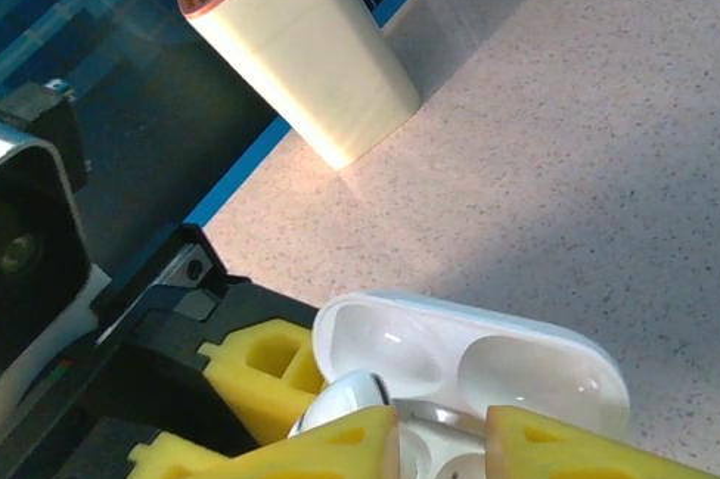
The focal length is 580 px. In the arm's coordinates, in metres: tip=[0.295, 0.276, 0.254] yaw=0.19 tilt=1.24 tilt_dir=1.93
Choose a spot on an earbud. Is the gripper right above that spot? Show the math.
Earbud: at (345, 395)
Going straight down, the gripper lands at: (467, 456)
Offset right in the image: about -0.015 m
Offset up in the image: about 0.008 m
Image right, in the arm's axes = (cos(yaw), sin(yaw)) = (cos(0.19), sin(0.19)) = (0.982, 0.189)
Image up, in the arm's axes = (-sin(yaw), cos(yaw)) = (-0.189, 0.982)
Move = offset right * image right + offset up * image up = -0.015 * (0.982, 0.189) + 0.008 * (-0.189, 0.982) = (-0.016, 0.005) m
New position = tip + move = (0.295, 0.276) + (-0.016, 0.005) = (0.279, 0.281) m
Distance to move = sqrt((-0.016)^2 + 0.005^2) = 0.017 m
Lined up (within 0.02 m)? 0.017 < 0.02, so yes
